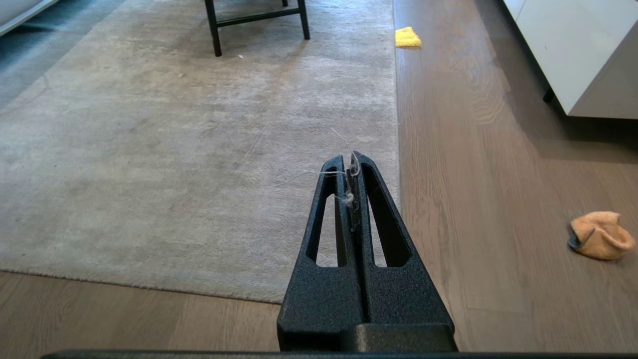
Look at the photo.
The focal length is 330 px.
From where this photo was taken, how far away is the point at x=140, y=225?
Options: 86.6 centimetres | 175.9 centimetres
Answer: 86.6 centimetres
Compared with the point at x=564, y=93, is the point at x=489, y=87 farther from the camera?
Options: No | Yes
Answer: Yes
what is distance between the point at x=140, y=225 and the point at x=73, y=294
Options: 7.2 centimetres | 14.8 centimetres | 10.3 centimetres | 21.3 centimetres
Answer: 21.3 centimetres
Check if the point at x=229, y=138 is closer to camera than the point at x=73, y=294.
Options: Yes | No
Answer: No
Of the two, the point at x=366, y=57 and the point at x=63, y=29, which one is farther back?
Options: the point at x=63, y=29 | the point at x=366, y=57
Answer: the point at x=63, y=29
